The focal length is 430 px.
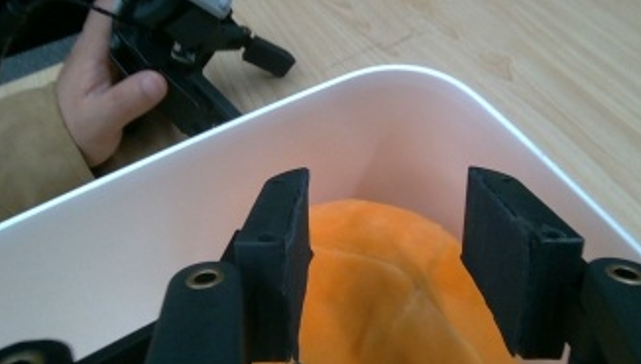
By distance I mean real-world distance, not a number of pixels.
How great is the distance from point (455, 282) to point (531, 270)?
0.061m

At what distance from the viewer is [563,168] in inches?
11.63

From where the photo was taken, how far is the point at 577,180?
289 millimetres

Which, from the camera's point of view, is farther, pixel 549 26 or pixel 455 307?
pixel 549 26

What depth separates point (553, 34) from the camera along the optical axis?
0.368 meters

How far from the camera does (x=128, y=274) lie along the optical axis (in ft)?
0.598

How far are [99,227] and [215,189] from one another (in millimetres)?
42

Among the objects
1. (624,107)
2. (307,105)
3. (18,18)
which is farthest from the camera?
(624,107)

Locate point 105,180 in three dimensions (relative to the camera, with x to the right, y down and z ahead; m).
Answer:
(-0.071, -0.001, 0.147)

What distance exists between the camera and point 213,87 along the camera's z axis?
291mm

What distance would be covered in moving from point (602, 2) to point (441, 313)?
1.330 ft

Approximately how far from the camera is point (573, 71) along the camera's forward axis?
0.342 metres

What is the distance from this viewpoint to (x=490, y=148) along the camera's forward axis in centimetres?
15.3

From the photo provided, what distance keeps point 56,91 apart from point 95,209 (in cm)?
16.7

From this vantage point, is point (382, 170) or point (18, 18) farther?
point (18, 18)

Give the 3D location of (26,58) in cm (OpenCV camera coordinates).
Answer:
(-100.2, -42.5, 151.9)

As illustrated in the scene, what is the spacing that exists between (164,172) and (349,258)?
0.071 m

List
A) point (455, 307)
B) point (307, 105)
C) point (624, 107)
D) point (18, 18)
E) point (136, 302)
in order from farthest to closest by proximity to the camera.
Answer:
point (624, 107)
point (18, 18)
point (136, 302)
point (307, 105)
point (455, 307)

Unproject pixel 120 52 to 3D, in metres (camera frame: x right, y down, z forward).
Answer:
(-0.120, -0.078, 0.264)

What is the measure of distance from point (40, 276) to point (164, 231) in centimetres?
4.4

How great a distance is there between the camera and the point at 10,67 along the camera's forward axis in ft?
4.929

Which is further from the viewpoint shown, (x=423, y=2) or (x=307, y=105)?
(x=423, y=2)

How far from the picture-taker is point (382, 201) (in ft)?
0.728
